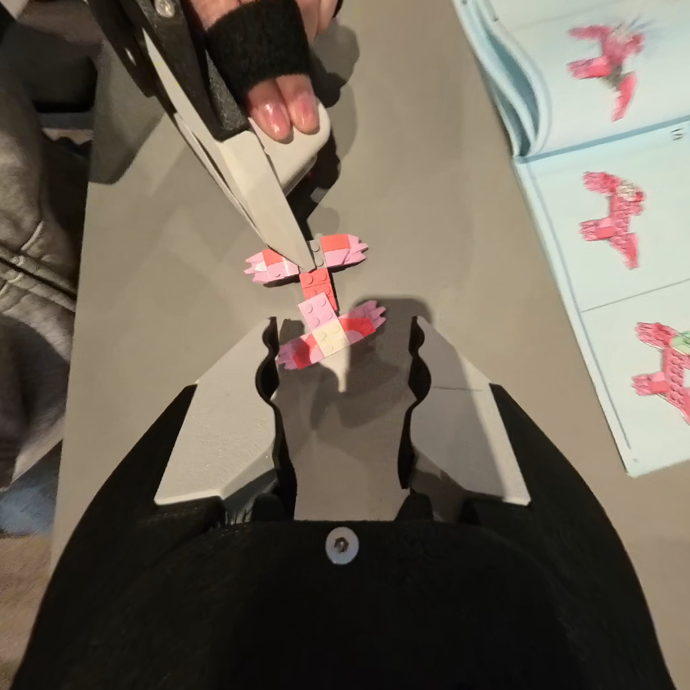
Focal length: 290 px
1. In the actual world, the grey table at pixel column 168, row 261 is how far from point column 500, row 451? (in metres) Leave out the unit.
0.200
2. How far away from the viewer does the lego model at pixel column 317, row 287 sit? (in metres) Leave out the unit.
0.161
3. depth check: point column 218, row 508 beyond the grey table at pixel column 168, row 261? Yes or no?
no
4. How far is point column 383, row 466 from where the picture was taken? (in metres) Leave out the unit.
0.169
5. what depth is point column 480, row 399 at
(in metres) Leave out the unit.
0.086
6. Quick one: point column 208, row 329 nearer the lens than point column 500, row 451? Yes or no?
no
